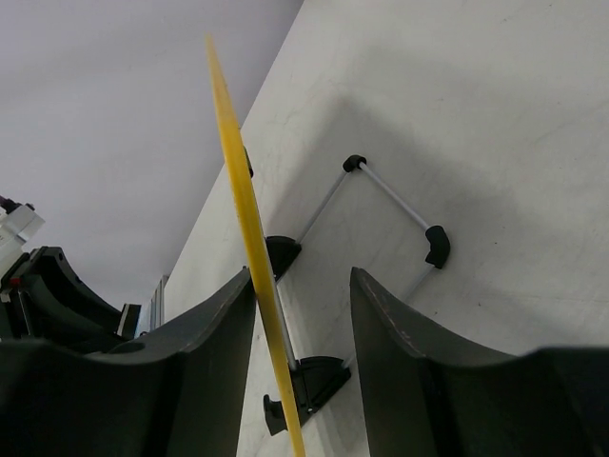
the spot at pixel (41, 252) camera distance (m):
0.364
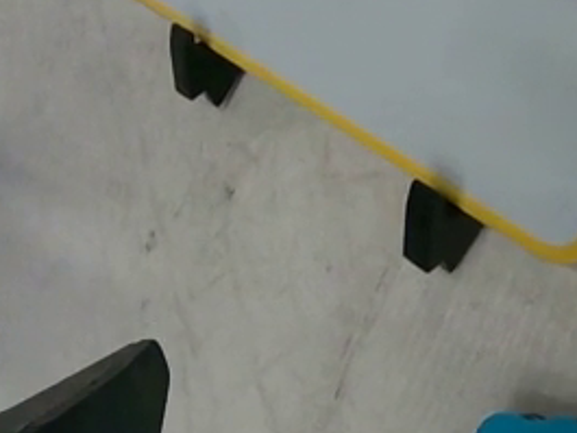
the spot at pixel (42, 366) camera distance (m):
0.430
